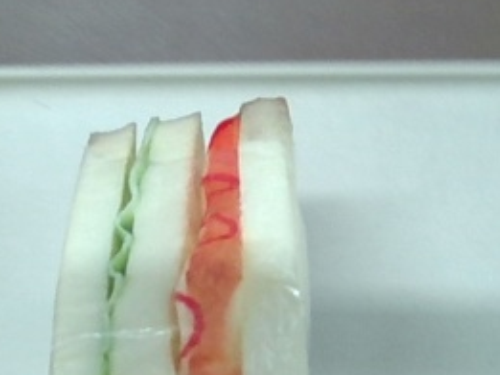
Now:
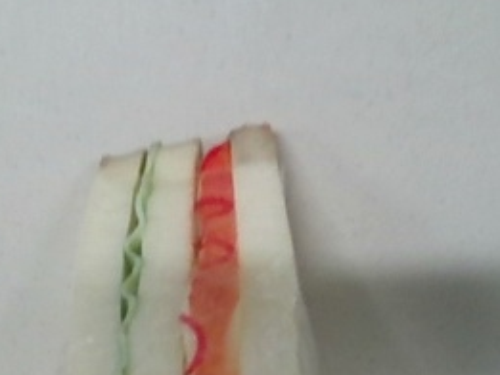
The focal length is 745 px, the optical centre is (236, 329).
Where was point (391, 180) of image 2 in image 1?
[496, 293]
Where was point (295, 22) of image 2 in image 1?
[448, 191]
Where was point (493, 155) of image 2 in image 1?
out of view
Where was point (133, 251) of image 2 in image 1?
moved
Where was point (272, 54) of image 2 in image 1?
[431, 209]
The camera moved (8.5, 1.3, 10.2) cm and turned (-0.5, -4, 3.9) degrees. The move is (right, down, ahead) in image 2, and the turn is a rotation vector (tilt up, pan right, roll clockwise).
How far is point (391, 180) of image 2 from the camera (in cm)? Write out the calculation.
Same point in image 1: (496, 293)
Lens distortion: small
Without the rotation = (496, 293) rotated by (0.5, 4, -3.9) degrees = (553, 266)
Disparity in x = 553 - 391 = 162 px
Pixels from centre = 553 - 236 = 317 px
Depth = (focal length · move right - pixels from centre · move ahead) / disparity = (745 · 8.5 - 317 · 10.2) / 162 = (6332.5 - 3233.4) / 162 = 3099.1 / 162 = 19.1 cm
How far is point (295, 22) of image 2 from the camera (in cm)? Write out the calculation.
Same point in image 1: (448, 191)
Lens distortion: small
Without the rotation = (448, 191) rotated by (0.5, 4, -3.9) degrees = (495, 165)
Disparity in x = 495 - 295 = 200 px
Pixels from centre = 495 - 236 = 259 px
Depth = (focal length · move right - pixels from centre · move ahead) / disparity = (745 · 8.5 - 259 · 10.2) / 200 = (6332.5 - 2641.8) / 200 = 3690.7 / 200 = 18.5 cm
